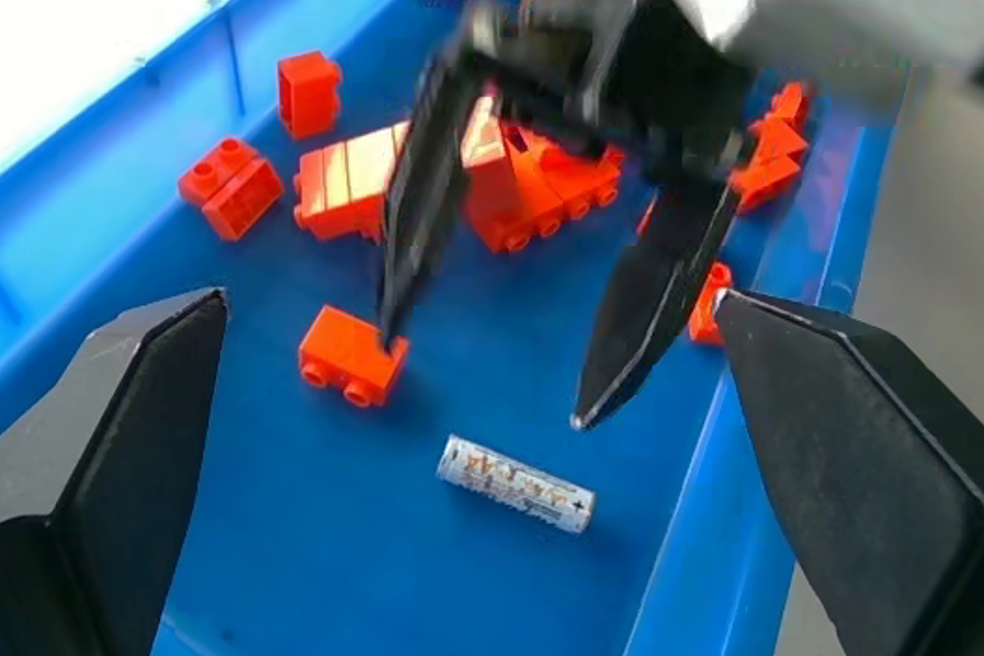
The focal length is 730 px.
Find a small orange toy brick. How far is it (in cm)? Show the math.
Pixel: (353, 356)
Endpoints: (306, 337), (395, 379)
Size in the image = √((395 − 306)² + (379 − 337)²) = 98 px
Real size ≈ 2.9 cm
Depth = focal length × real size / size in the image = 730 × 2.9 / 98 = 21.6 cm
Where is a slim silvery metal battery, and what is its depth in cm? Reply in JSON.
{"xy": [513, 485], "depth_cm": 19.8}
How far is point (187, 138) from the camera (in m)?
0.247
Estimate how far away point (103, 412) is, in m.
0.065
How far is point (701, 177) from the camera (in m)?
0.154
